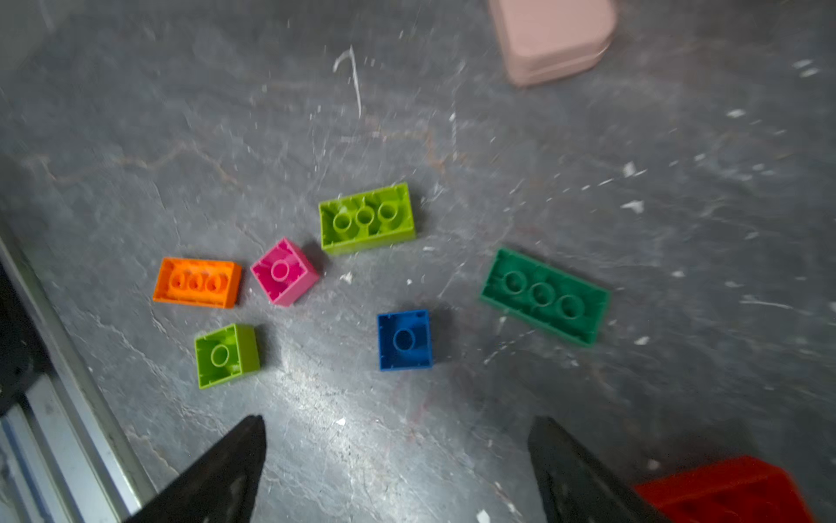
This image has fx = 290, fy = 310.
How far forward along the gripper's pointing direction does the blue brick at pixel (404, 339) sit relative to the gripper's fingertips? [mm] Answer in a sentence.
Along the gripper's pointing direction, the blue brick at pixel (404, 339) lies ahead of the fingertips by 87 mm.
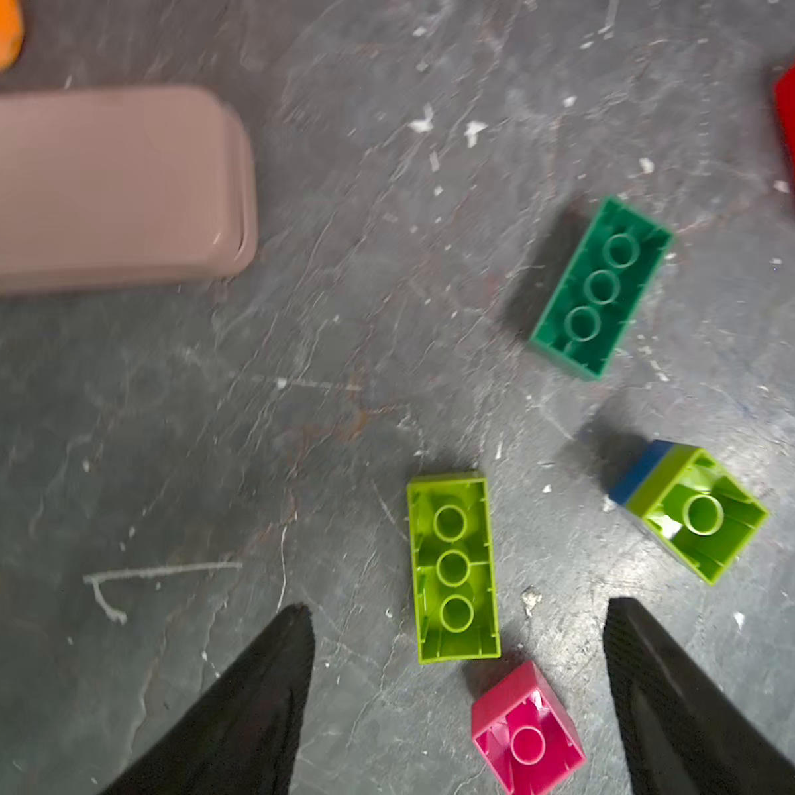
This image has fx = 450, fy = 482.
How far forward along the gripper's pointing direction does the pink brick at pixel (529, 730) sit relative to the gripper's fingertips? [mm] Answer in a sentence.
Along the gripper's pointing direction, the pink brick at pixel (529, 730) lies ahead of the fingertips by 33 mm.
